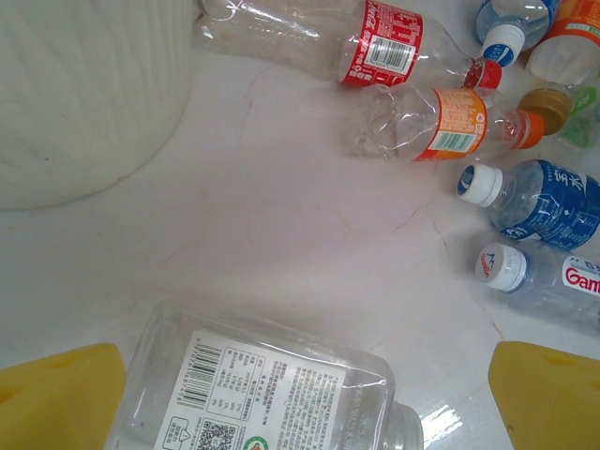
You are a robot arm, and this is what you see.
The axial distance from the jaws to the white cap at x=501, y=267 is 14.8 cm.
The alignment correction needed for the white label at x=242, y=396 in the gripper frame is 3.2 cm to the left and 8.7 cm down.
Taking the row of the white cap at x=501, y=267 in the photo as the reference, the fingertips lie below it.
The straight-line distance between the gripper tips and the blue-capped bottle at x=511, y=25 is 35.0 cm.
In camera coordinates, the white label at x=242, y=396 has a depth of 18.6 cm.
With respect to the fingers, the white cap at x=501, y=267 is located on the right.
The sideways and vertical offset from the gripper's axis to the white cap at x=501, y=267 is 13.7 cm to the right and 6.5 cm down.
